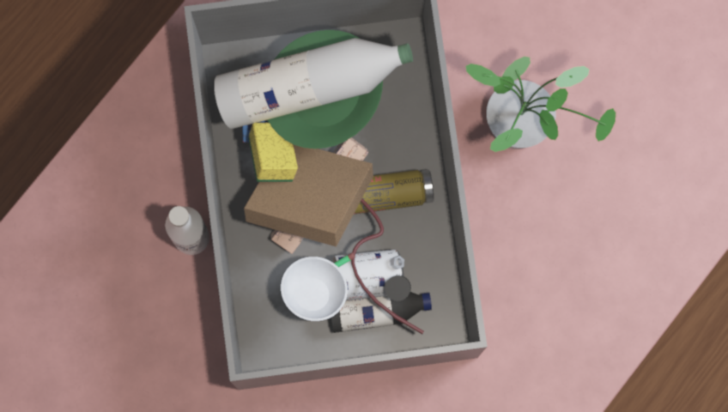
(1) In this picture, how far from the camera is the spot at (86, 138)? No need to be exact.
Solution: Around 3.1 m
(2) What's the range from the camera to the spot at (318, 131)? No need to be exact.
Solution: Around 3.0 m
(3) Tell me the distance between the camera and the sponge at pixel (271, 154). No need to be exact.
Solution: Around 2.9 m
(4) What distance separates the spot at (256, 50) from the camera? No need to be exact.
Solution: Around 3.2 m
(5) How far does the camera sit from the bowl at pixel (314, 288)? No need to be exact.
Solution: Around 3.0 m
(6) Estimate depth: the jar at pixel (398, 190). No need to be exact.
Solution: Around 3.1 m
